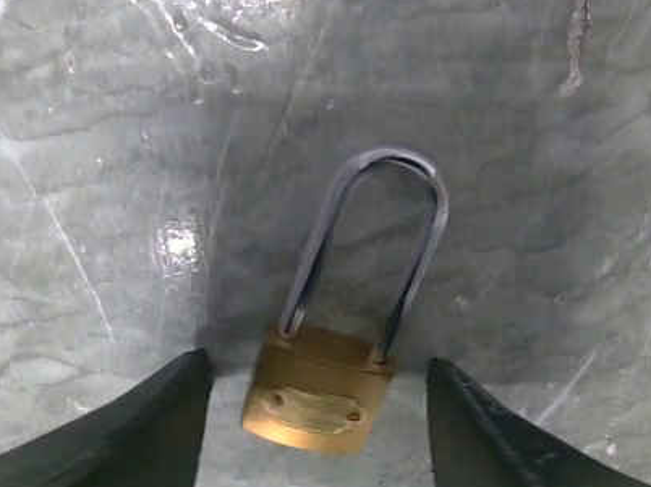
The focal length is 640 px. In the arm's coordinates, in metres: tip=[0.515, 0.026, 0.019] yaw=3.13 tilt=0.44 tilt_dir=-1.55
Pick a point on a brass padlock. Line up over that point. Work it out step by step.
Brass padlock: at (313, 406)
Where the gripper would land: (319, 370)
Gap right in the image: about -0.001 m
Gap up in the image: about -0.004 m
Image right, in the arm's axes = (cos(yaw), sin(yaw)) = (cos(3.13), sin(3.13)) = (-1.000, 0.012)
Image up, in the arm's axes = (-sin(yaw), cos(yaw)) = (-0.012, -1.000)
Move = gap right * image right + gap up * image up = -0.001 * (-1.000, 0.012) + (-0.004) * (-0.012, -1.000) = (0.001, 0.004) m
Target = tip + move = (0.515, 0.026) + (0.001, 0.004) = (0.516, 0.030) m
Distance to move = sqrt(0.001^2 + 0.004^2) = 0.004 m
Lined up before the move (within 0.02 m)? 0.004 < 0.02, so yes
